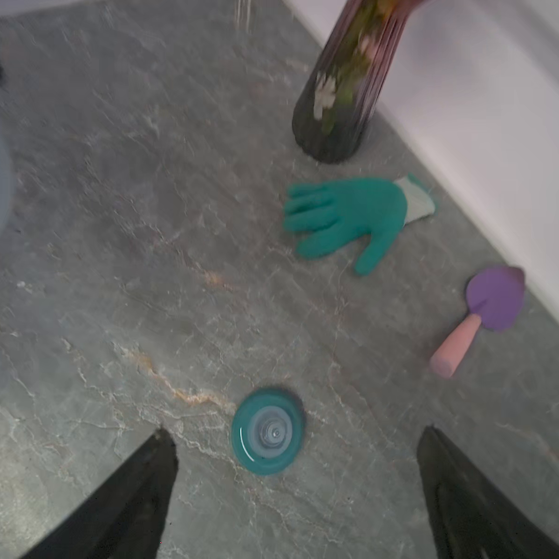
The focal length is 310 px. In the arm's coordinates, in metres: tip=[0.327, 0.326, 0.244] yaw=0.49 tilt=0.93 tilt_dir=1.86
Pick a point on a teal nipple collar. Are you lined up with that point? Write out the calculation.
Teal nipple collar: pixel (268, 432)
Going straight down, the gripper lands at: (237, 437)
Offset right in the image ≈ 0.026 m
Offset up in the image ≈ 0.004 m
Image right, in the arm's axes = (cos(yaw), sin(yaw)) = (cos(0.49), sin(0.49)) = (0.882, 0.471)
Image up, in the arm's axes = (-sin(yaw), cos(yaw)) = (-0.471, 0.882)
Move = offset right · image right + offset up · image up = 0.026 · (0.882, 0.471) + 0.004 · (-0.471, 0.882) = (0.021, 0.016) m
Target = tip + move = (0.327, 0.326) + (0.021, 0.016) = (0.348, 0.342) m
Distance to move = √(0.021² + 0.016²) = 0.026 m
Lined up (within 0.02 m)? 0.026 ≥ 0.02, so no
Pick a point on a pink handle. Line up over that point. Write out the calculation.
Pink handle: pixel (457, 346)
Going straight down, the gripper lands at: (237, 437)
Offset right in the image ≈ 0.234 m
Offset up in the image ≈ 0.086 m
Image right, in the arm's axes = (cos(yaw), sin(yaw)) = (cos(0.49), sin(0.49)) = (0.882, 0.471)
Image up, in the arm's axes = (-sin(yaw), cos(yaw)) = (-0.471, 0.882)
Move = offset right · image right + offset up · image up = 0.234 · (0.882, 0.471) + 0.086 · (-0.471, 0.882) = (0.166, 0.186) m
Target = tip + move = (0.327, 0.326) + (0.166, 0.186) = (0.493, 0.512) m
Distance to move = √(0.166² + 0.186²) = 0.249 m
Already lined up (within 0.02 m)? 0.249 ≥ 0.02, so no
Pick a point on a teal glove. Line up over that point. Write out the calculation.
Teal glove: pixel (349, 220)
Going straight down, the gripper lands at: (237, 437)
Offset right in the image ≈ 0.118 m
Offset up in the image ≈ 0.228 m
Image right, in the arm's axes = (cos(yaw), sin(yaw)) = (cos(0.49), sin(0.49)) = (0.882, 0.471)
Image up, in the arm's axes = (-sin(yaw), cos(yaw)) = (-0.471, 0.882)
Move = offset right · image right + offset up · image up = 0.118 · (0.882, 0.471) + 0.228 · (-0.471, 0.882) = (-0.003, 0.257) m
Target = tip + move = (0.327, 0.326) + (-0.003, 0.257) = (0.324, 0.583) m
Distance to move = √((-0.003)² + 0.257²) = 0.257 m
Already lined up (within 0.02 m)? 0.257 ≥ 0.02, so no
